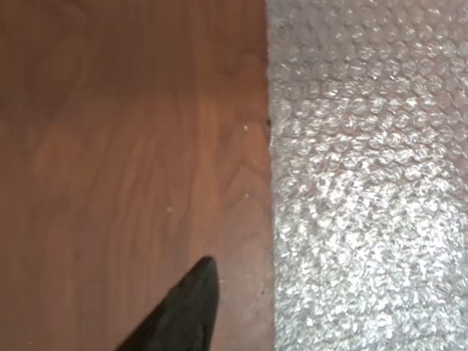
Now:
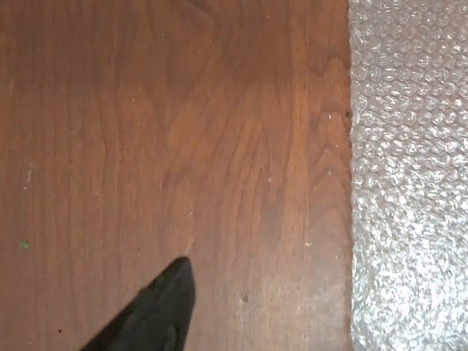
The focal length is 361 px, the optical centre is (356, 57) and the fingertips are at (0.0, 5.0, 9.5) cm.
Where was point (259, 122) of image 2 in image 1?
[152, 140]
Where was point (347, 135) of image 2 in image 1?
[267, 150]
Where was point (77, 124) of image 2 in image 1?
out of view
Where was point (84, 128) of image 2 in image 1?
out of view
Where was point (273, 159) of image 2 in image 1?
[173, 184]
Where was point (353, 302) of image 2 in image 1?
[278, 347]
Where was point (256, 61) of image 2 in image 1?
[145, 63]
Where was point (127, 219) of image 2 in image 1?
out of view
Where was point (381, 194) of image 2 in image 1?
[312, 218]
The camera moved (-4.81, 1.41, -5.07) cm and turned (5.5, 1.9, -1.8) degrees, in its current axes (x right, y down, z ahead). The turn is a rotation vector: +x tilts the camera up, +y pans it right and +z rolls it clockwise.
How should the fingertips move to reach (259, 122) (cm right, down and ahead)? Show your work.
In image 1: (152, 140)
Lens distortion: small
With the camera's turn undone = (152, 140) rotated by (-5.5, -1.9, 1.8) degrees = (127, 172)
Parallax in x = 127 − 259 = -132 px
Pixels from centre = 127 − 356 = -229 px
Depth = (focal length × move right − pixels from centre × move ahead) ÷ parallax = (361 × (-4.81) − (-229) × (-5.07)) ÷ (-132) = (-1736.41 − 1161.03) ÷ (-132) = -2897.44 ÷ (-132) = 22.0 cm
Right of the camera ≈ -5.9 cm
Down from the camera ≈ 3.7 cm
From the fingertips = (right, down, depth) − fingertips = (-5.9, 3.7, 22.0) − (0.0, 5.0, 9.5) = (-5.9, -1.3, 12.5) cm
Between the fingers? no
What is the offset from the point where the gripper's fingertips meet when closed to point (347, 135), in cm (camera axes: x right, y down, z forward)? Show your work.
In image 1: (267, 150)
Lens distortion: small
With the camera's turn undone = (267, 150) rotated by (-5.5, -1.9, 1.8) degrees = (248, 186)
Parallax in x = 248 − 347 = -99 px
Pixels from centre = 248 − 356 = -108 px
Depth = (focal length × move right − pixels from centre × move ahead) ÷ parallax = (361 × (-4.81) − (-108) × (-5.07)) ÷ (-99) = (-1736.41 − 547.56) ÷ (-99) = -2283.97 ÷ (-99) = 23.1 cm
Right of the camera ≈ -0.6 cm
Down from the camera ≈ 4.7 cm
From the fingertips = (right, down, depth) − fingertips = (-0.6, 4.7, 23.1) − (0.0, 5.0, 9.5) = (-0.6, -0.3, 13.6) cm
Between the fingers? no
